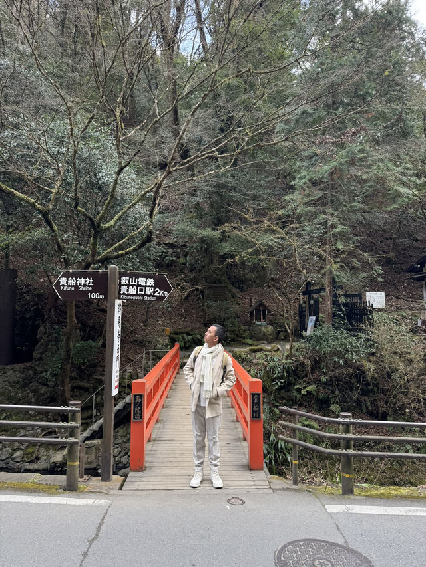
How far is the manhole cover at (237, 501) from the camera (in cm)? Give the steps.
Endpoints: (226, 501), (245, 501)
Physical size ≈ 20.6 cm
Size in pixels = 245 − 226 = 19 px
Focal length ≈ 360 px
Depth = focal length × physical size ÷ size in pixels = 360 × 20.6 ÷ 19 = 390.3 cm
